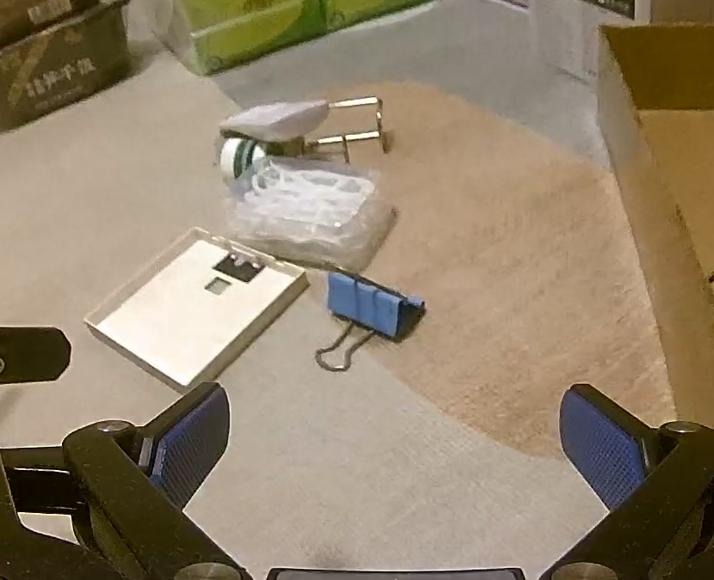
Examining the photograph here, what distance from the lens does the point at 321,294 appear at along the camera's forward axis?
1.064ft

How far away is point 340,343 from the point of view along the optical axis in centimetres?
29.6

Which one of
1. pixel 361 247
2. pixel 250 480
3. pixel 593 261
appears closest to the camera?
pixel 250 480

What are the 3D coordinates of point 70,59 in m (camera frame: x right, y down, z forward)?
(-0.285, -0.221, 0.561)

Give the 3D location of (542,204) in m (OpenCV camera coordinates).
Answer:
(0.103, -0.047, 0.348)

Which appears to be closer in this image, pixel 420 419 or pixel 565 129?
pixel 420 419

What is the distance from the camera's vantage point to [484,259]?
0.32 meters

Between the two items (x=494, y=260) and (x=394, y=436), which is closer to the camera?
(x=394, y=436)

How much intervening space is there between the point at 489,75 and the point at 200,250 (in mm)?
266

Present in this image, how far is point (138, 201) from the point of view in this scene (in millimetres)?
419

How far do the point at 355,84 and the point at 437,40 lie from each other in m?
0.10

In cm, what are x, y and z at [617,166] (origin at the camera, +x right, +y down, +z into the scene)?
(14.8, -6.9, 34.1)

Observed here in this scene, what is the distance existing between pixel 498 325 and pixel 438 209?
0.318 ft

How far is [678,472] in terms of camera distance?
0.08 m

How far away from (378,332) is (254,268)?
86 millimetres

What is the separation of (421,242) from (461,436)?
124 millimetres

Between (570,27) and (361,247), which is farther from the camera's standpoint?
(570,27)

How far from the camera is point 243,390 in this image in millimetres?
283

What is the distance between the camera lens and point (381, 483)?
0.781 feet

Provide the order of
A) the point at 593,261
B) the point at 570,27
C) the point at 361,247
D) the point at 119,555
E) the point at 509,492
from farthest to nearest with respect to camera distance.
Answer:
1. the point at 570,27
2. the point at 361,247
3. the point at 593,261
4. the point at 509,492
5. the point at 119,555

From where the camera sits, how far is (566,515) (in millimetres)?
213

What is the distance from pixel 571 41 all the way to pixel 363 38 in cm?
21.2

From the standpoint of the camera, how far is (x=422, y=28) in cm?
57.3
